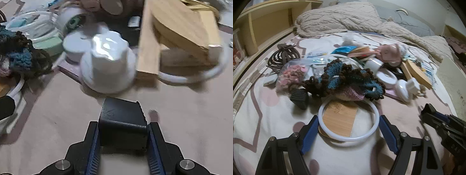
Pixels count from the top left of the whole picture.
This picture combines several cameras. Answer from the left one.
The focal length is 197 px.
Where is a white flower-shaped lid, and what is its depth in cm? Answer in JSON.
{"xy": [108, 62], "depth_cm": 14.0}
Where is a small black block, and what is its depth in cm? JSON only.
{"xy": [122, 123], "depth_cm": 10.9}
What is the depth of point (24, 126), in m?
0.155
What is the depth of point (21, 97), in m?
0.182
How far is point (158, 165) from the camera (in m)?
0.081
